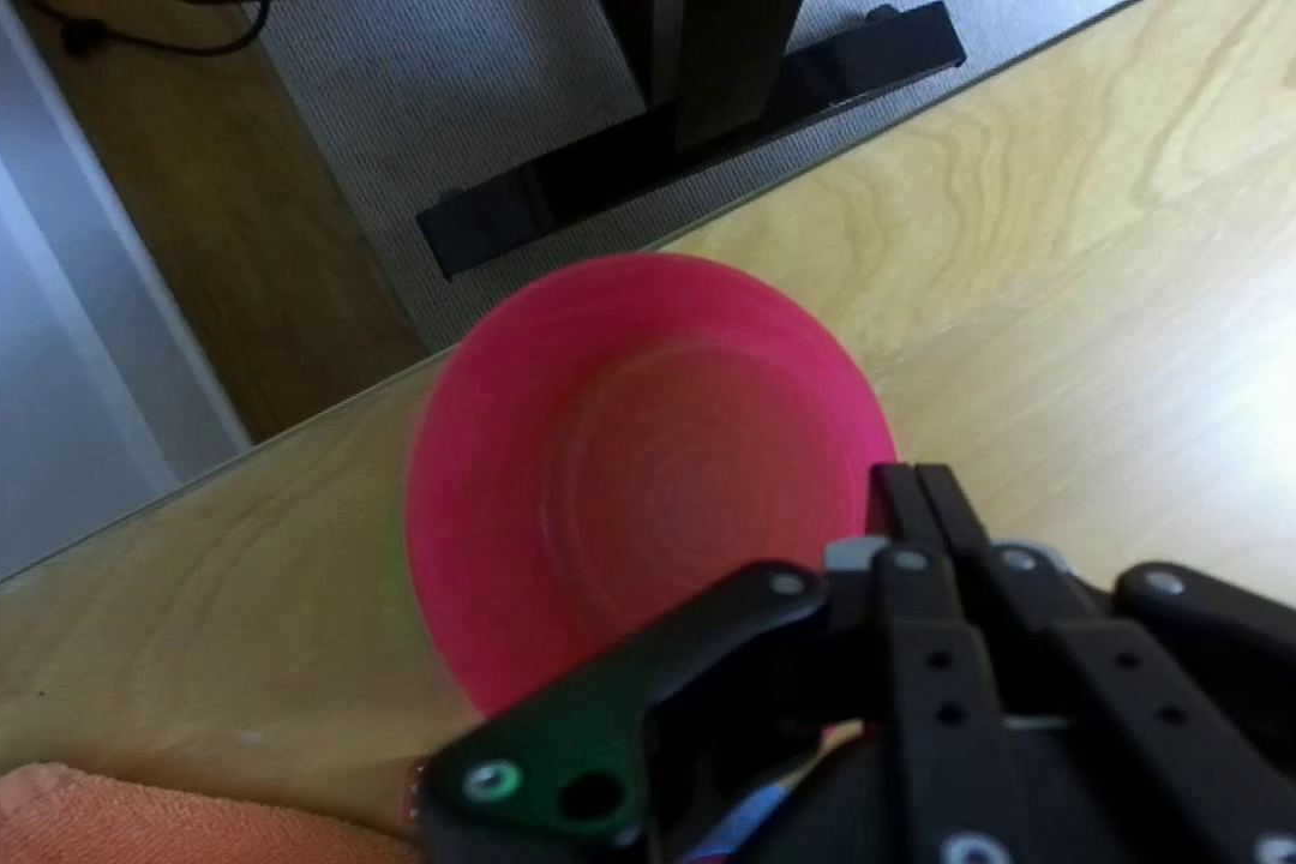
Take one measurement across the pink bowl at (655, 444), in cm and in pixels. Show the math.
True span ≈ 9.8 cm
Edge pixels: (407, 546), (841, 348)
Span in pixels = sqrt((841 - 407)^2 + (546 - 348)^2) = 477 px
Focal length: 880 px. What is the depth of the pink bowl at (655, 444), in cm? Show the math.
Distance = focal length * true span / span in pixels = 880 * 9.8 / 477 = 18.1 cm
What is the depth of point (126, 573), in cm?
26.7
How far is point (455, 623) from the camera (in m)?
0.18
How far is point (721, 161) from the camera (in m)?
0.94
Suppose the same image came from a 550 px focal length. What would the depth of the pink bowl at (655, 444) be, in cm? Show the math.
Distance = focal length * true span / span in pixels = 550 * 9.8 / 477 = 11.3 cm
